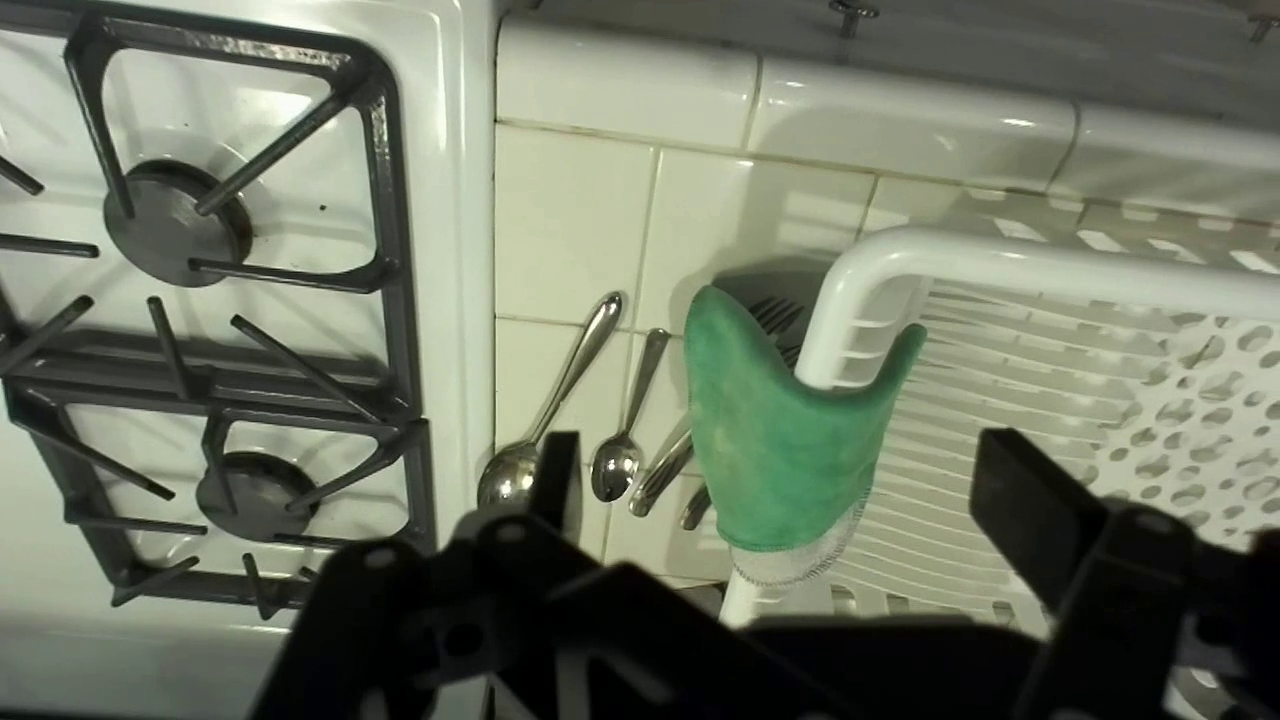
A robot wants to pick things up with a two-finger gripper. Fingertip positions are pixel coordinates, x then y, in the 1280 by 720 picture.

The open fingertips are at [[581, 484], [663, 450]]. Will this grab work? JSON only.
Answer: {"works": true}

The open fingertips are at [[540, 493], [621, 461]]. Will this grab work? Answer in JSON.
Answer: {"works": false, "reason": "finger_hits_object"}

